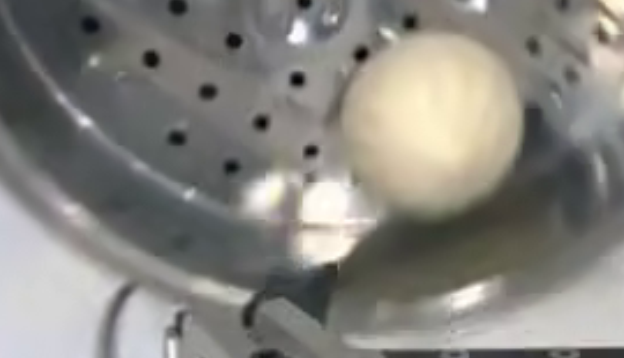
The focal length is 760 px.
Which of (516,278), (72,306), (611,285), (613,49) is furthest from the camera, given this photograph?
(611,285)

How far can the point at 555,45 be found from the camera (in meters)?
0.32

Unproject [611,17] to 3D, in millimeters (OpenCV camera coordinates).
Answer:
(130, -70, 311)

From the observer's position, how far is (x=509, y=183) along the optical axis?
12.51 inches

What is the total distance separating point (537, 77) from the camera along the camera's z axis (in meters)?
0.32

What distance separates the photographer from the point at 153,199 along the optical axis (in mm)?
310

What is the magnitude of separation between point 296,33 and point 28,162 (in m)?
0.11

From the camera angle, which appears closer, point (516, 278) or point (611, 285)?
point (516, 278)

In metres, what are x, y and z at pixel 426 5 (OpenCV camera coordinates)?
(0.046, -0.070, 0.303)

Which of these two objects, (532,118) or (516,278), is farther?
(532,118)

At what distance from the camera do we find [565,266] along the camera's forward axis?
282 mm

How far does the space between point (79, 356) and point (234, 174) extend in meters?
0.25

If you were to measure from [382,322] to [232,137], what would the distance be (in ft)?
0.31

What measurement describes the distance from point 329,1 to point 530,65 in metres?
0.09

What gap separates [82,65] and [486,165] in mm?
156

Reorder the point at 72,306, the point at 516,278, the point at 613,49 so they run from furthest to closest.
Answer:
the point at 72,306 → the point at 613,49 → the point at 516,278

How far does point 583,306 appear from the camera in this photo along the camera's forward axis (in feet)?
1.86

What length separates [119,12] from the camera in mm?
295

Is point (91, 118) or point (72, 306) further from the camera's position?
point (72, 306)

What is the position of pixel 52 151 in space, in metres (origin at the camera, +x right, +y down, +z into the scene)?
(-0.084, -0.010, 0.270)

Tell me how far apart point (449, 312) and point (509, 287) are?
2.5 cm

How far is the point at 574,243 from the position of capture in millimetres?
284

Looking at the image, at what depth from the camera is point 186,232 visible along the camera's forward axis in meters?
0.30
